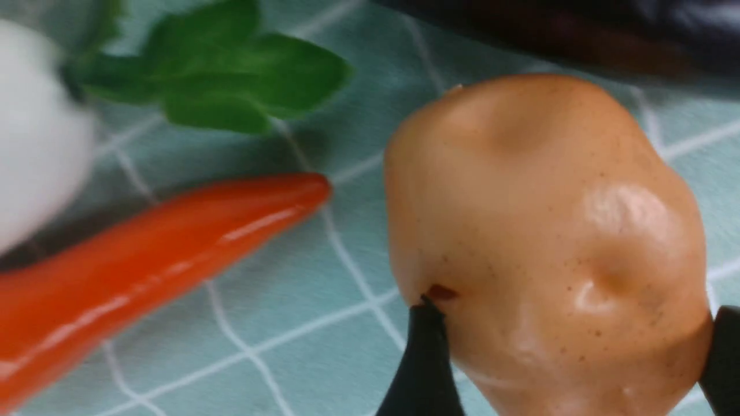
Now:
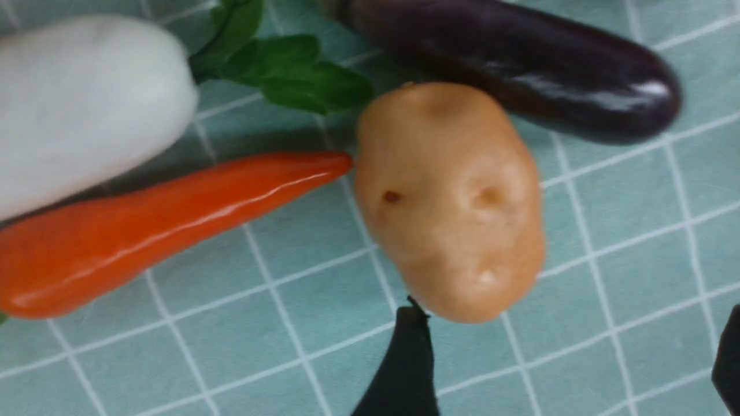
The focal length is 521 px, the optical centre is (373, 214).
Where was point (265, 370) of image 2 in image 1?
out of view
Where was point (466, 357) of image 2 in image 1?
out of view
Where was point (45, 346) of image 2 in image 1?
out of view
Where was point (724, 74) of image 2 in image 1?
out of view
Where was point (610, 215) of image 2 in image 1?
out of view
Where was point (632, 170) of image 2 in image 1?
out of view
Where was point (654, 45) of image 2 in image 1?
out of view
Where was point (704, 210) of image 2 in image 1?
out of view
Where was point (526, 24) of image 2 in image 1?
out of view
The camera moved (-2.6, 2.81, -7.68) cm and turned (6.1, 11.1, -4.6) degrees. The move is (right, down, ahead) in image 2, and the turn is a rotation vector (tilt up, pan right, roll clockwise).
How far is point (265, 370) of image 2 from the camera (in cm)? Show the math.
Match in image 1: out of view, so can't triangulate
Depth by eye ≈ 24.0 cm
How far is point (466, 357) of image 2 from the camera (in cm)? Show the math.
Match in image 1: out of view, so can't triangulate
Depth by eye ≈ 24.6 cm
